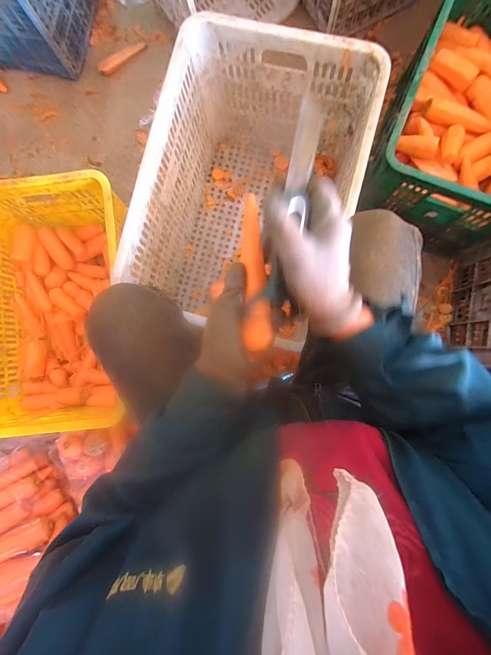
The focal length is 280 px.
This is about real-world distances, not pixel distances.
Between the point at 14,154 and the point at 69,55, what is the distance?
0.377 m

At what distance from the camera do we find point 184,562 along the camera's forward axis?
0.181 metres

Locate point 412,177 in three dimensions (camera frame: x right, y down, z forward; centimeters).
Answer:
(35.5, -31.8, 59.6)

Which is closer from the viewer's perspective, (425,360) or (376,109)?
(425,360)

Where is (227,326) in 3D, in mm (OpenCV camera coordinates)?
(-19, -1, 297)

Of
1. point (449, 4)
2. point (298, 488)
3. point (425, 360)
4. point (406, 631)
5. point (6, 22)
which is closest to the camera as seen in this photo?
point (406, 631)

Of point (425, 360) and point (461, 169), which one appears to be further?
point (461, 169)

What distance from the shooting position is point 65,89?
980 mm

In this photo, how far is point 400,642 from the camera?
10.4 centimetres

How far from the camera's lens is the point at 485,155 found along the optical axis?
696 mm

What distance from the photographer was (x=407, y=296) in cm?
40.2

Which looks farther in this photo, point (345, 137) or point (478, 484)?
point (345, 137)

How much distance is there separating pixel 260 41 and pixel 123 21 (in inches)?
30.44

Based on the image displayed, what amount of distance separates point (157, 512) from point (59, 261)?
31.38 inches

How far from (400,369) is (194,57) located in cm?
80.6

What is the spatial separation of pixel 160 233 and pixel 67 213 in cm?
27.4

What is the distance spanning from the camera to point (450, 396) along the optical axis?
0.239 metres

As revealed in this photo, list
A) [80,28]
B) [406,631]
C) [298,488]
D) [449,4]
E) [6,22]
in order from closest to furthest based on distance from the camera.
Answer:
[406,631]
[298,488]
[449,4]
[6,22]
[80,28]

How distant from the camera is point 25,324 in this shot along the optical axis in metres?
0.756

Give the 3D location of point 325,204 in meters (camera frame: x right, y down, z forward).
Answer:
(0.068, -0.106, 0.241)

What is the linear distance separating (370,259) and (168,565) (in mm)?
406

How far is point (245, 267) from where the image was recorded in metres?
0.304

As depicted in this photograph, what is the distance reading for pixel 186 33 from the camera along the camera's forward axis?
0.595 m
